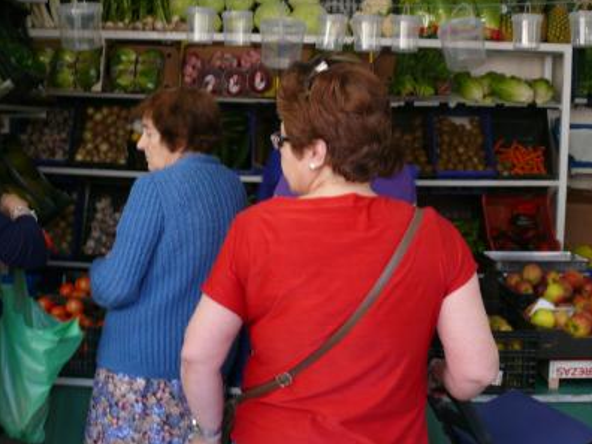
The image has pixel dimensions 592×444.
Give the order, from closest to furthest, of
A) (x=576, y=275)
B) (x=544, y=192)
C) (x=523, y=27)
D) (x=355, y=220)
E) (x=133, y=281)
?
(x=355, y=220)
(x=133, y=281)
(x=576, y=275)
(x=523, y=27)
(x=544, y=192)

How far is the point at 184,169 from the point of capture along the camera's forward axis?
272cm

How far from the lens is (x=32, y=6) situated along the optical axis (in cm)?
582

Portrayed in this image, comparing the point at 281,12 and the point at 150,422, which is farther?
the point at 281,12

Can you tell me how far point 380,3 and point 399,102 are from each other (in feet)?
2.03

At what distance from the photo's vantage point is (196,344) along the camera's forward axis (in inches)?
77.8

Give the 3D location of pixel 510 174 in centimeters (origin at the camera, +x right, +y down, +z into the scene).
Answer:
(134, -30, 618)

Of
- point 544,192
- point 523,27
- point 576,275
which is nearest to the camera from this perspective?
point 576,275

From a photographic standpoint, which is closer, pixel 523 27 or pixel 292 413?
pixel 292 413

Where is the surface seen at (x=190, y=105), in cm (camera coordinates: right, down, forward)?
(-30, -33, 281)

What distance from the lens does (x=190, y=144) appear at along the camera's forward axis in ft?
9.21

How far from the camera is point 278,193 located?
303 centimetres

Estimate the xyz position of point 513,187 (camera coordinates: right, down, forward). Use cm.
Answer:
(142, -22, 644)

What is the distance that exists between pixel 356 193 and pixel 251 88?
4.12 metres

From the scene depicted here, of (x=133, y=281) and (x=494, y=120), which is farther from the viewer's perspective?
(x=494, y=120)

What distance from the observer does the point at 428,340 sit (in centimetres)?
201

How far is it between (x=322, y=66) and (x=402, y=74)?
401 centimetres

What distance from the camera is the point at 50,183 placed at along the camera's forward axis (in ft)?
19.3

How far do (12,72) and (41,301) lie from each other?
1.49 metres

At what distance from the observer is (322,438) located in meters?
1.92

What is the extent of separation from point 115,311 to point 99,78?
3.48 m

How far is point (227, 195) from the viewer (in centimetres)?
279

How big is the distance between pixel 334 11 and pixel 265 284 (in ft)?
16.2
